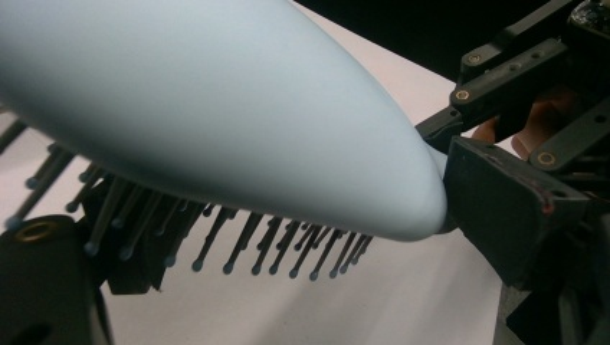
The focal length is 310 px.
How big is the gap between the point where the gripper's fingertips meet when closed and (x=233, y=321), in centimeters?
9.6

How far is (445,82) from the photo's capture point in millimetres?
435

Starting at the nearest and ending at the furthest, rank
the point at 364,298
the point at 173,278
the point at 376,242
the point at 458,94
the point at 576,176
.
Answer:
the point at 576,176, the point at 458,94, the point at 173,278, the point at 364,298, the point at 376,242

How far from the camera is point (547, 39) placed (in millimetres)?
138

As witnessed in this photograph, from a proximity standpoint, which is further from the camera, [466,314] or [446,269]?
[446,269]

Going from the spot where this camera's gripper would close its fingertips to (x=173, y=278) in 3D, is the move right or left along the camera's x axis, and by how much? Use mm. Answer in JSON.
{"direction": "left", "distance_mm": 71}

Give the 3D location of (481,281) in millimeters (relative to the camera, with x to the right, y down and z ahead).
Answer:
(119, 73, 210)

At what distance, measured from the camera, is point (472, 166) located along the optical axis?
93 millimetres

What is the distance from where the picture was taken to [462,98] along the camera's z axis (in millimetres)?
133

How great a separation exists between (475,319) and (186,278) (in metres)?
0.170

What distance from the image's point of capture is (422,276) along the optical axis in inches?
7.83

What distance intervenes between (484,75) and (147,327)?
7.32 inches

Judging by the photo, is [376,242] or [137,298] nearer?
[137,298]

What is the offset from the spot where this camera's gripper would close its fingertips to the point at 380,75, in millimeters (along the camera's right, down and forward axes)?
(92, -121, 294)

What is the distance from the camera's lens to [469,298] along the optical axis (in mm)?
197

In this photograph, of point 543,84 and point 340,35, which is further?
point 340,35

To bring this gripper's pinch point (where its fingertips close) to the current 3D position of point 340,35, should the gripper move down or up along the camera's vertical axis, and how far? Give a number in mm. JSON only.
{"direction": "up", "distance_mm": 202}

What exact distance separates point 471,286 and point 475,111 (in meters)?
0.128

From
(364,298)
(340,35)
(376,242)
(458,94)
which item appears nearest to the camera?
(458,94)

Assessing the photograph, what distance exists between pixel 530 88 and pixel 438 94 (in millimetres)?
286

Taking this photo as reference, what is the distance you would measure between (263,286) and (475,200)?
4.57 inches

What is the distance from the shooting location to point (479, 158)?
9.2cm

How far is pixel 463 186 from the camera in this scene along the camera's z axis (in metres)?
0.097

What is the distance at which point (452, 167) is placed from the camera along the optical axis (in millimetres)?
102

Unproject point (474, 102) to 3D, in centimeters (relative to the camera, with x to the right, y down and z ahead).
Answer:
(7.1, -3.0, 13.1)

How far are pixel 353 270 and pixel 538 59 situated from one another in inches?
5.50

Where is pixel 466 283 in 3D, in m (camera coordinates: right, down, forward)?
(0.106, 0.073, 0.205)
